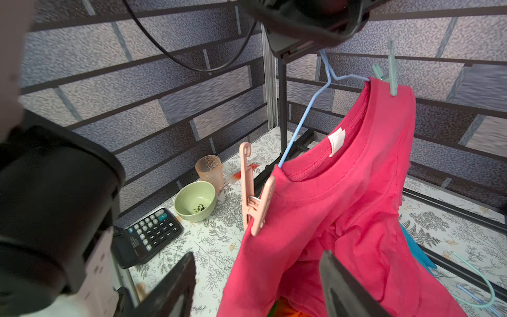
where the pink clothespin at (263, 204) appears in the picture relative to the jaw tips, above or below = Above
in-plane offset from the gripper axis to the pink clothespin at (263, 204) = Right: 6 mm / down: 25 mm
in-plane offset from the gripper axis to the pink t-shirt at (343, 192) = Right: 113 mm / down: 53 mm
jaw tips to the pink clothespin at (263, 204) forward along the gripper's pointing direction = 73 mm
